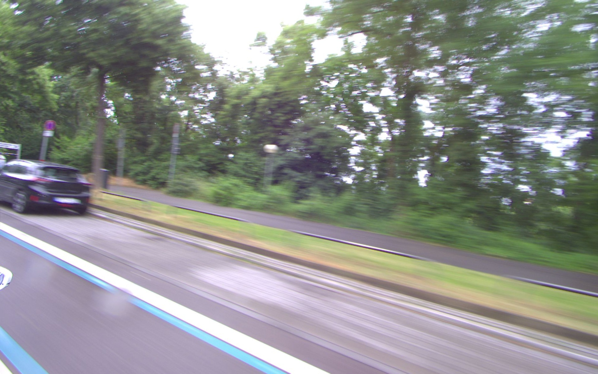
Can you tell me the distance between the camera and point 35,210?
318 inches

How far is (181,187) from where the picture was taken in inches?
667

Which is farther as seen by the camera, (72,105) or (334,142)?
(72,105)

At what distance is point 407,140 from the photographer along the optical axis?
12.5m

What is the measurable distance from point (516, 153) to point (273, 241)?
667 inches

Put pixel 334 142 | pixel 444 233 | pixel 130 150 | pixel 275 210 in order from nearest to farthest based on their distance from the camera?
pixel 444 233 → pixel 275 210 → pixel 334 142 → pixel 130 150

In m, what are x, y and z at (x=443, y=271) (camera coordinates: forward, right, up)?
(6.39, 2.98, -1.52)

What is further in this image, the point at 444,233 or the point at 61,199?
the point at 444,233

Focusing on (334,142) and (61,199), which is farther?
(334,142)

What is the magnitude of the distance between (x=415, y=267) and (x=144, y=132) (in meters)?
23.6

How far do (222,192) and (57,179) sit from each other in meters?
6.89

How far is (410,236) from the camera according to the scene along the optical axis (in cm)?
1083

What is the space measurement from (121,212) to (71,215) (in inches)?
54.0

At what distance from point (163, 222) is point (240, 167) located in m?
13.2

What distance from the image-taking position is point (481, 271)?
23.4ft

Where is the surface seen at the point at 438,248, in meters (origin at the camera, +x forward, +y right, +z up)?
(9.58, 4.29, -1.59)

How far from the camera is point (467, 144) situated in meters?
18.5

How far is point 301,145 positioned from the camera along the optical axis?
20.8 m

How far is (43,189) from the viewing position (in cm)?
840

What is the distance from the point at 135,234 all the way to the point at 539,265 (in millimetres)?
10921

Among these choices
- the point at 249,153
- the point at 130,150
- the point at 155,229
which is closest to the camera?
the point at 155,229

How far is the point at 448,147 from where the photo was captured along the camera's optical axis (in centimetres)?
2136

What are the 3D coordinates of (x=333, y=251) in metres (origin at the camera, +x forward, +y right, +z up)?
(6.96, 0.74, -1.23)
